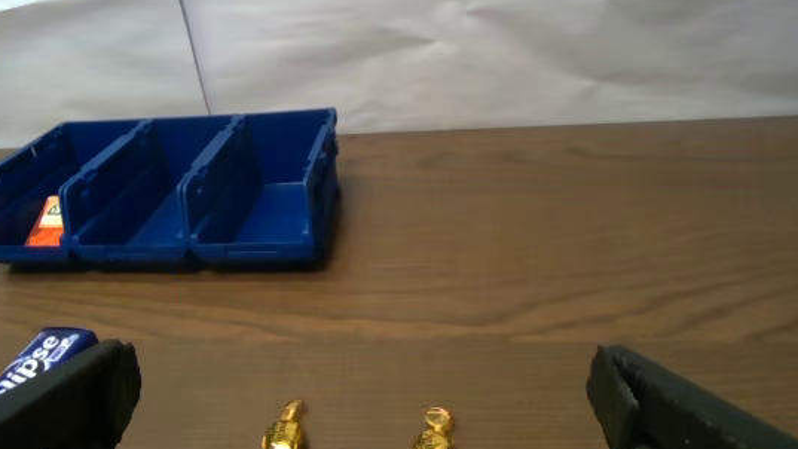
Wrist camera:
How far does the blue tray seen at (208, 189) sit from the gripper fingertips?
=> About 327 mm
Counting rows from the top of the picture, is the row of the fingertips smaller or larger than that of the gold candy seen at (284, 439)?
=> Smaller
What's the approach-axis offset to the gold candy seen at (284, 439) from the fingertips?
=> About 89 mm
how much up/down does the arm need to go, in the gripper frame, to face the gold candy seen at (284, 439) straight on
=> Down: 158 mm
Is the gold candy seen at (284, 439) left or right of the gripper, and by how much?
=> Left: 46 mm
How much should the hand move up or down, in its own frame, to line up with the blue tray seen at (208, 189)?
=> Down: 109 mm
